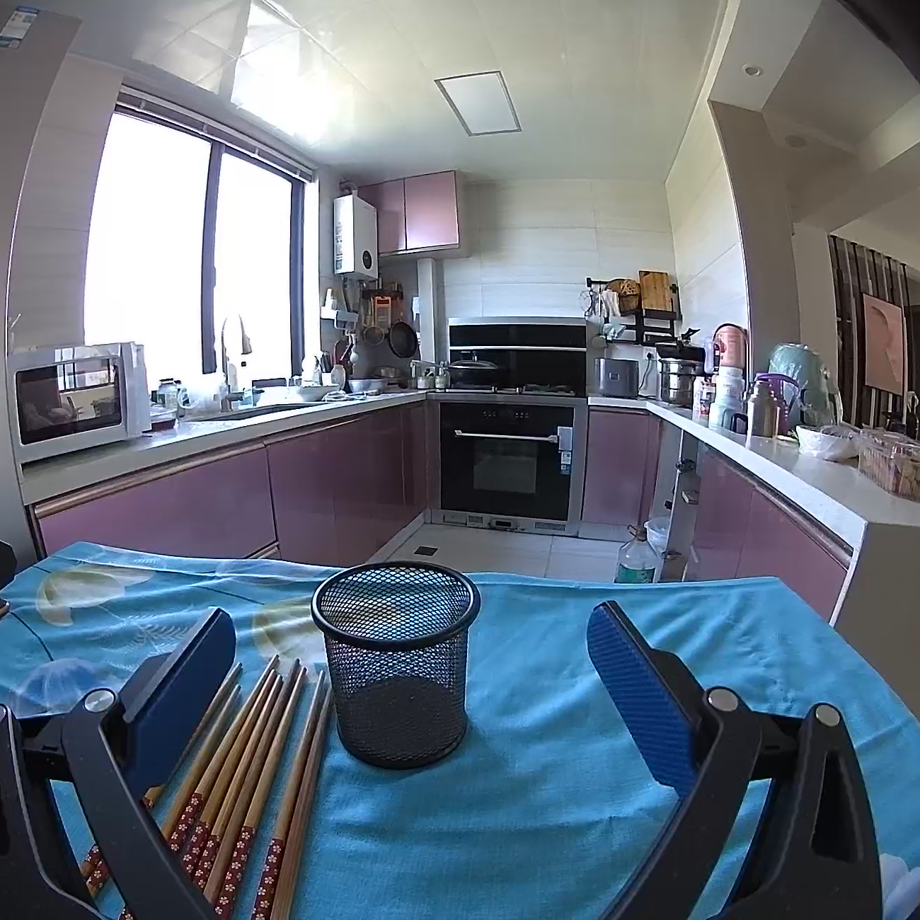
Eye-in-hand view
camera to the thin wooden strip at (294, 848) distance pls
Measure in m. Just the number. 0.155
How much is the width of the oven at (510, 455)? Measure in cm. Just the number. 82.4
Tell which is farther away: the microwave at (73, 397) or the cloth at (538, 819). microwave
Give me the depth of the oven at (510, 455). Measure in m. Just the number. 2.369
